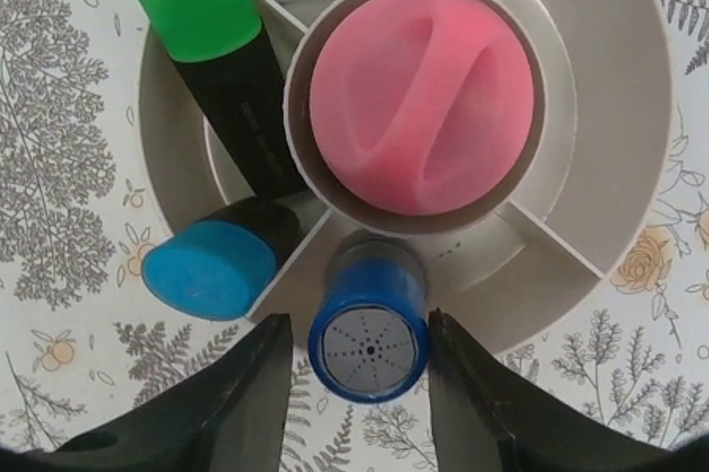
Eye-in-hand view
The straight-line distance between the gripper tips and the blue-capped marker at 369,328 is 0.6 in.
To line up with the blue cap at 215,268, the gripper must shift left.
